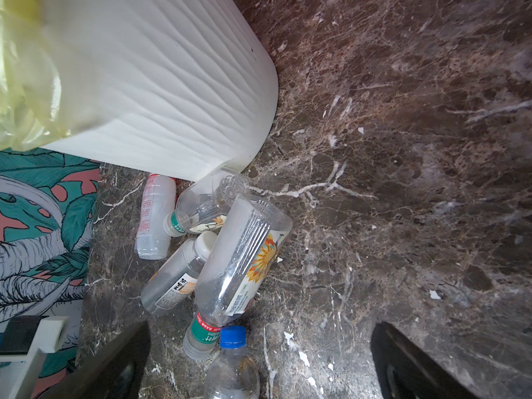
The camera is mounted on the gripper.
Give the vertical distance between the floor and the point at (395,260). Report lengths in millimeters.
0
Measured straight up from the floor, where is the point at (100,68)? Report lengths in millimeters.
199
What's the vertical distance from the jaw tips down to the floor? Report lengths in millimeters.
161
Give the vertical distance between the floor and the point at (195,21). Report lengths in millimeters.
147
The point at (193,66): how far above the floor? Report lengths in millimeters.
138
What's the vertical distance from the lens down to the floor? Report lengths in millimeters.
244
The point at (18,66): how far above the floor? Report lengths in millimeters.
235
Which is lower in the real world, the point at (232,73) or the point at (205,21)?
point at (232,73)
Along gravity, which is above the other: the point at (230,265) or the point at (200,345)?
point at (230,265)
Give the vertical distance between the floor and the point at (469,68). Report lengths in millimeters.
0
